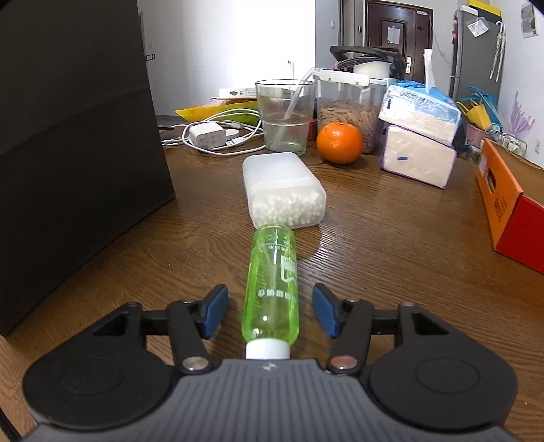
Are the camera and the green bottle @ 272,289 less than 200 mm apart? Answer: Yes
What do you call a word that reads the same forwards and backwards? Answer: It's called a palindrome, and "level" is one example.
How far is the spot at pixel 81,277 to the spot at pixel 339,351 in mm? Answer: 222 mm
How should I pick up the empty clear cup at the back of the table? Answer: Grip it gently around its sides and lift it straight up, so you don't squeeze it too hard or knock the things beside it.
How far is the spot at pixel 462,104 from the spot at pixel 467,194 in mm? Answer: 2461 mm
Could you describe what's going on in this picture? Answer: A black gripper is reaching over a brown wooden table, with a slim see-through bottle between its two rounded fingertips. A white block sits just beyond it, and further back there's a clutter of small boxes, a clear cup, a coiled white cable and a round orange object. A dark panel stands on the left, and a pale wall and a doorway are visible in the background.
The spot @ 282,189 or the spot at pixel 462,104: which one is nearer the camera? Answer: The spot @ 282,189
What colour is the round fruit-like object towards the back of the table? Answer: It's orange.
